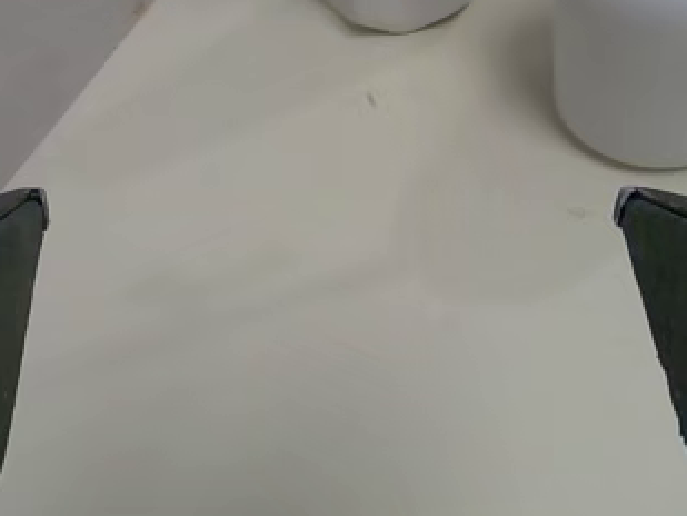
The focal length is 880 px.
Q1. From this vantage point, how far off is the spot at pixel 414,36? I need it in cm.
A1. Maybe 38.5 centimetres.

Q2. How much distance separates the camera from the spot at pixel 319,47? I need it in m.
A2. About 0.393 metres from the camera.

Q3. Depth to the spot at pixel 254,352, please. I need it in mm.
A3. I'd estimate 310 millimetres.

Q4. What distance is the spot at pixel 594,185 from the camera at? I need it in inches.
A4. 12.8 inches from the camera.

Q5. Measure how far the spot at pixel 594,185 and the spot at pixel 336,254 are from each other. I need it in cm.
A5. Around 9.6 centimetres.

